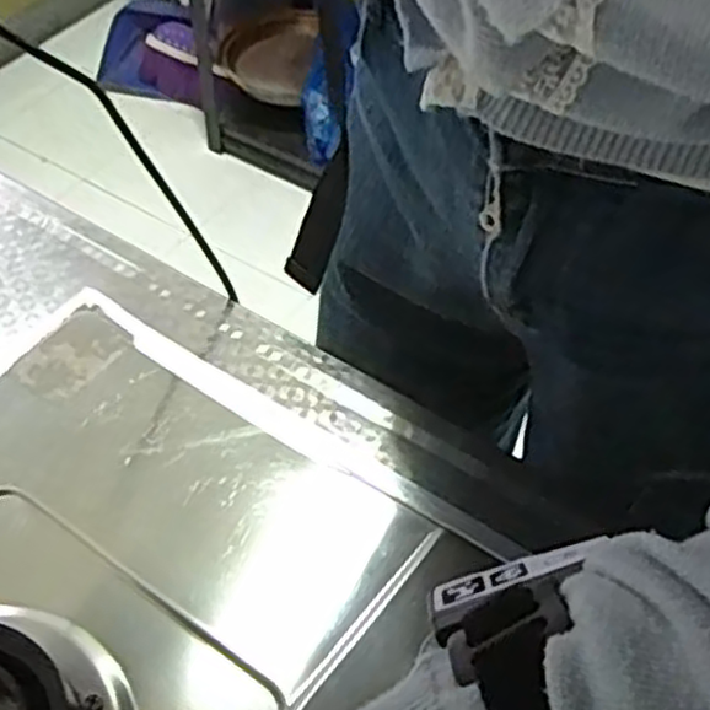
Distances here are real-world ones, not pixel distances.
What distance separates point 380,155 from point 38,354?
22.1 centimetres

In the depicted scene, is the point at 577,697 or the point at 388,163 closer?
the point at 577,697

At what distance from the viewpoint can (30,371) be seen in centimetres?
48.1

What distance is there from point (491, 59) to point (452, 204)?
11.7cm

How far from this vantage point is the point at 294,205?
2025 millimetres

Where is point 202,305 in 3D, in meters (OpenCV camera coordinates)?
(-0.094, -0.028, 0.533)

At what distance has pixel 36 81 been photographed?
2200 millimetres

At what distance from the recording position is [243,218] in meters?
2.042

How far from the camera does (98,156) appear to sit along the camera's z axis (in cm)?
215.3

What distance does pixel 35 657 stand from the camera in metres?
0.348

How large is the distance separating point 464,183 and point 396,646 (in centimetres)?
20.3

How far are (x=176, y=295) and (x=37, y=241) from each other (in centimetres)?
11.2

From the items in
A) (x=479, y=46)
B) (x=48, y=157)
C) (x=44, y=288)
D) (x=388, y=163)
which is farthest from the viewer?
(x=48, y=157)

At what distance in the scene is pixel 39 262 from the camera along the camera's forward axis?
56.1 cm

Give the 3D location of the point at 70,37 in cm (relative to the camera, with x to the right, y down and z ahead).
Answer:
(-76.3, -82.8, 242.3)

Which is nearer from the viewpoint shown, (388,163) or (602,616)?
(602,616)

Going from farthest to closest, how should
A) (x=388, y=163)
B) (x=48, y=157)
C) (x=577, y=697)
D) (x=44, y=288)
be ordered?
(x=48, y=157) → (x=44, y=288) → (x=388, y=163) → (x=577, y=697)

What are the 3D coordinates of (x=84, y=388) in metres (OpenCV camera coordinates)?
(-0.150, 0.020, 0.474)

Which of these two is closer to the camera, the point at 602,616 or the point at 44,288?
the point at 602,616

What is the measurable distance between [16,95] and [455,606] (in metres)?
2.189

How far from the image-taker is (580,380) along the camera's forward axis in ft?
1.458

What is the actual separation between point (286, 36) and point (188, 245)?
1.665 ft

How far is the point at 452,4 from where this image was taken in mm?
299
